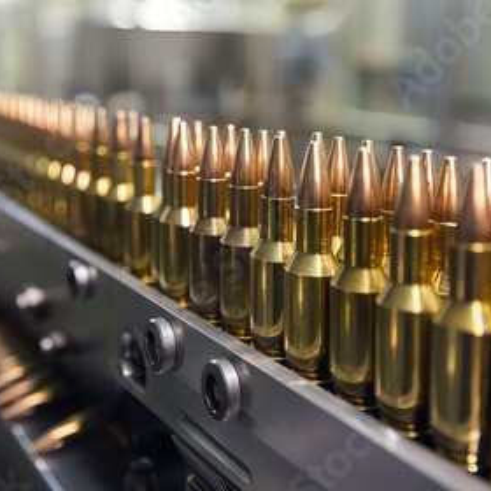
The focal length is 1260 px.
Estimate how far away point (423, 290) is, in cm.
31.1
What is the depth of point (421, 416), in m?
0.313
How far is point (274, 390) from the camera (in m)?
0.330
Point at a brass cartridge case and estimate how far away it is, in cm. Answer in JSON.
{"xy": [467, 335], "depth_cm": 29.2}
